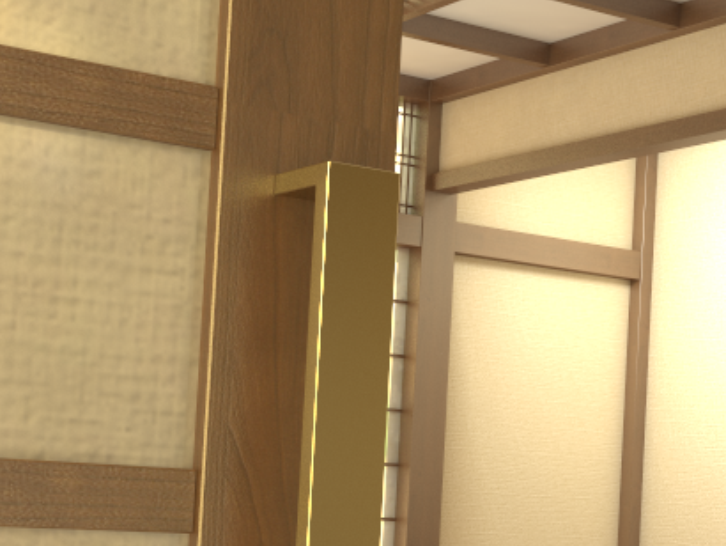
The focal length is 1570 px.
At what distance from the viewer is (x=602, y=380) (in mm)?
7949

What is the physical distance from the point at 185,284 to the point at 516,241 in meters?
6.92

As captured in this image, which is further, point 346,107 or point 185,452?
point 346,107

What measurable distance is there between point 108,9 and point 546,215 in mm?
7161

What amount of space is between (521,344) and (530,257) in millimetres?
417

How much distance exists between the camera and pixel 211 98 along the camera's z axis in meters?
0.74

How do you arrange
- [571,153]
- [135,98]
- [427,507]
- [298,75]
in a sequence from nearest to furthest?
[135,98] → [298,75] → [571,153] → [427,507]

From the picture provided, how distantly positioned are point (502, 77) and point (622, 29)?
0.72 metres

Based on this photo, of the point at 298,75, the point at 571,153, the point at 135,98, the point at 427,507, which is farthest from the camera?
the point at 427,507

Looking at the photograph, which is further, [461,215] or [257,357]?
[461,215]

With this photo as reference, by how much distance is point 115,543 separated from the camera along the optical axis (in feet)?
2.31

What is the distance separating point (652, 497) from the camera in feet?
25.9

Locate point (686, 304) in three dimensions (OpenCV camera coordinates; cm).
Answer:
(157, 16, 788)

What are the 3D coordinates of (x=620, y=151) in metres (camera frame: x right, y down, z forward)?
(1.00, -0.47, 6.34)

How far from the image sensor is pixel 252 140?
0.75 m

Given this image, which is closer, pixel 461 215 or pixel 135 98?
pixel 135 98

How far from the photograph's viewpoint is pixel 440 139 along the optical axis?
738 cm

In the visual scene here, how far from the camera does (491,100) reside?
711 cm

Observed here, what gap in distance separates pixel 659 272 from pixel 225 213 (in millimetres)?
7468

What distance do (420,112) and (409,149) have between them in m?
0.18

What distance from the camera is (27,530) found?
68 centimetres

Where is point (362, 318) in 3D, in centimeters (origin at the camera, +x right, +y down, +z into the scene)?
(0, 2, 72)

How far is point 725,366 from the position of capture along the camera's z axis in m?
7.62
